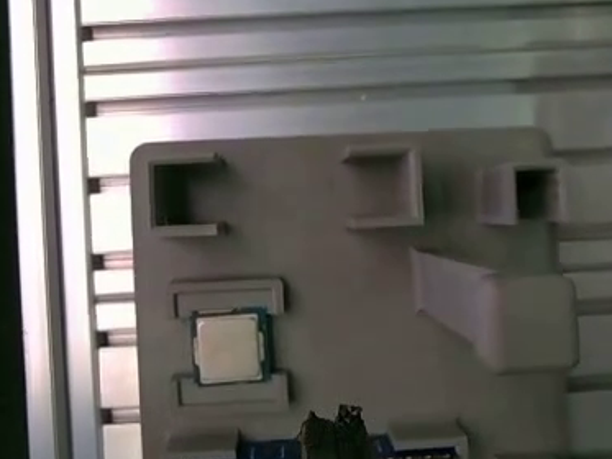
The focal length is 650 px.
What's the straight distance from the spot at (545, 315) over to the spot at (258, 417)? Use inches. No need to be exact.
Around 7 inches.
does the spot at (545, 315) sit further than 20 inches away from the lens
No.
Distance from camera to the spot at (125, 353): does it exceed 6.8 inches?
Yes.
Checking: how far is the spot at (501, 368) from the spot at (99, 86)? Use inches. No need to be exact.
Around 10 inches.
